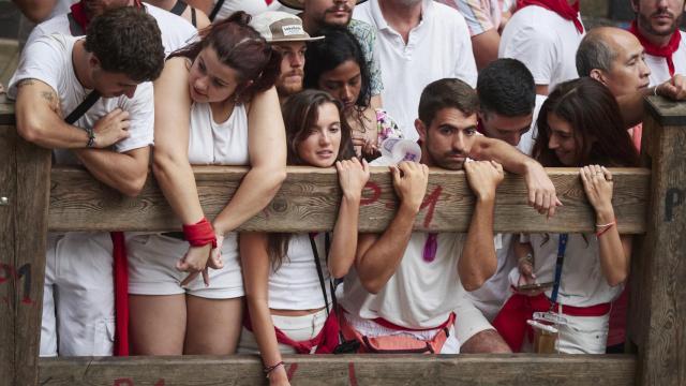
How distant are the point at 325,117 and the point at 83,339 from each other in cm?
118

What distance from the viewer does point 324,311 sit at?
9023 mm

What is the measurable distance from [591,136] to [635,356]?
0.89 meters

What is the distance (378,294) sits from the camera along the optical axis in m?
9.11

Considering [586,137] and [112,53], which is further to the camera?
[586,137]

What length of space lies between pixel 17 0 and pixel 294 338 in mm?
2639

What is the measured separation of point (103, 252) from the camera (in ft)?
28.5

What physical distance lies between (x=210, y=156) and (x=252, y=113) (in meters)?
0.21

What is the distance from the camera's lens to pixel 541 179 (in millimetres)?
8453

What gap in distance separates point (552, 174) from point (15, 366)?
196 cm

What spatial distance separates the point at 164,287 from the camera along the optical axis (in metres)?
8.66

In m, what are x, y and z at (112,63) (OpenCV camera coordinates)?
(-0.71, -0.40, 7.66)

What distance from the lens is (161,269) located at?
8.67 m

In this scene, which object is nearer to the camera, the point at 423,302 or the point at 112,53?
the point at 112,53

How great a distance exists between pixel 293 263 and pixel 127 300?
627mm

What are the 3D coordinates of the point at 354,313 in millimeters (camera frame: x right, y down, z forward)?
(42, 450, 9250)

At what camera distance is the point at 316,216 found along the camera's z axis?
840 cm

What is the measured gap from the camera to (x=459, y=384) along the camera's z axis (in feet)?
28.9

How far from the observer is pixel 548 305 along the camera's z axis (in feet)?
31.1

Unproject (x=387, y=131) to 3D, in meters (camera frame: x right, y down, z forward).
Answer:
(0.19, -0.26, 10.44)

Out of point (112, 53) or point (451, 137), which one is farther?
point (451, 137)
